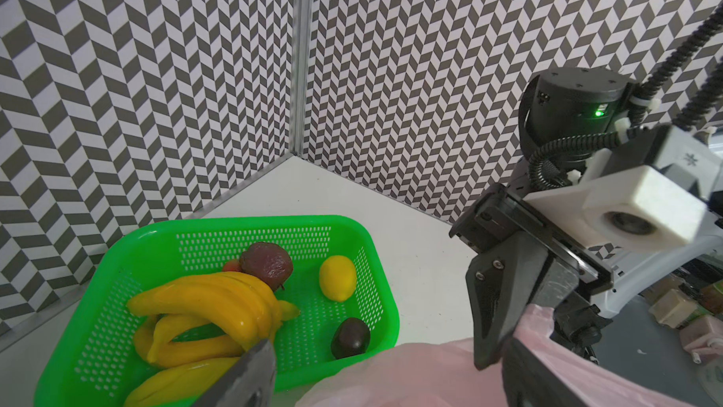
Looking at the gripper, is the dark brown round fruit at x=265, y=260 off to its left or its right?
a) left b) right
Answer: a
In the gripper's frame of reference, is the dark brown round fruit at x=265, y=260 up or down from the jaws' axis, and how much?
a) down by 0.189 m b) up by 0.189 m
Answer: a
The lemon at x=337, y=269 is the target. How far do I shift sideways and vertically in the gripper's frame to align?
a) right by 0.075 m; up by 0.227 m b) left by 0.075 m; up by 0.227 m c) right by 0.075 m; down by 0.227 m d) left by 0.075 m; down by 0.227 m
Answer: d
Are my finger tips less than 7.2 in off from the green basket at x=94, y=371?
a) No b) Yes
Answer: a
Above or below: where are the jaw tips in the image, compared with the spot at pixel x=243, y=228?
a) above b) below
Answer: b
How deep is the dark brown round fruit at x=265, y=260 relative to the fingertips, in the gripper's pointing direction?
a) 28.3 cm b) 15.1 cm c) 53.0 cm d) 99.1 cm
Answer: a
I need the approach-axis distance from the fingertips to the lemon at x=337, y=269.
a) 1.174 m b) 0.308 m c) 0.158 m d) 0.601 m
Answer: b
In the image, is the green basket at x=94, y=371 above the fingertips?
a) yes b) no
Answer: b
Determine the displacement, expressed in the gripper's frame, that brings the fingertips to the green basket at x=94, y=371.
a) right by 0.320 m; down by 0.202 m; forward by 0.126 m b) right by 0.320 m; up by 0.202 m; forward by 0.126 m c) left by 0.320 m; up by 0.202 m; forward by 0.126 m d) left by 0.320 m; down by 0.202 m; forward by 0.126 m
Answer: d
